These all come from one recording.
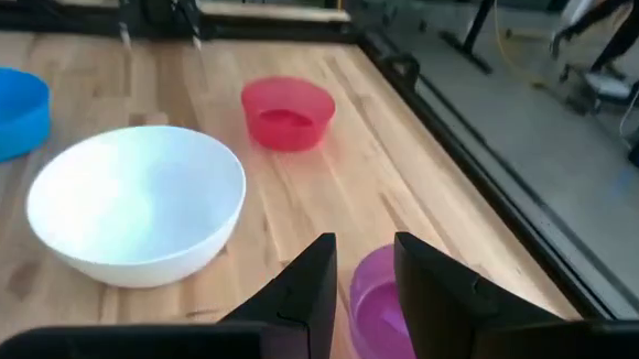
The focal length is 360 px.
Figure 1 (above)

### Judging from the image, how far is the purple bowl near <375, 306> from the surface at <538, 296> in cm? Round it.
The distance is about 18 cm.

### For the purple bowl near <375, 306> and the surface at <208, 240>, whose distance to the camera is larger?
The purple bowl near <375, 306>.

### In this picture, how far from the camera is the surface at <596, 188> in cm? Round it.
The surface at <596, 188> sits about 213 cm away.

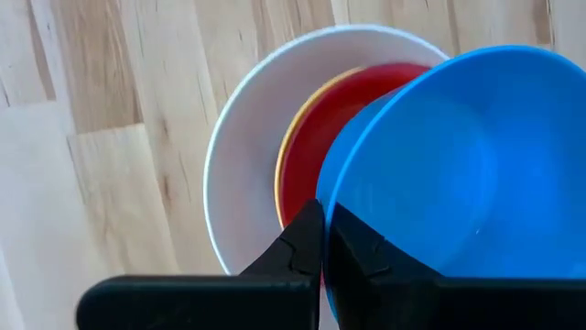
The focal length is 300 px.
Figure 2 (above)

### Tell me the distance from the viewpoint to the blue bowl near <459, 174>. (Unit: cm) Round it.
Roughly 13 cm from the viewpoint.

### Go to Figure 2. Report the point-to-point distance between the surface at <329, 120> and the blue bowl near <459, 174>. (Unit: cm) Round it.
I'd say 6 cm.

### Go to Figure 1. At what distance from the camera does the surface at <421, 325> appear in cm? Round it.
Depth: 8 cm.

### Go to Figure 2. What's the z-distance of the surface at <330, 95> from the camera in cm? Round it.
That's 13 cm.

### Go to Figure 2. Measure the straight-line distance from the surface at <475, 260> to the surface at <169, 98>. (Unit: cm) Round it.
Estimated: 19 cm.

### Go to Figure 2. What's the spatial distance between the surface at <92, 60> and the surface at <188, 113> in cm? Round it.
That's roughly 6 cm.

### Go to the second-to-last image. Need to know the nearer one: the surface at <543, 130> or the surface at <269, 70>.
The surface at <269, 70> is nearer.

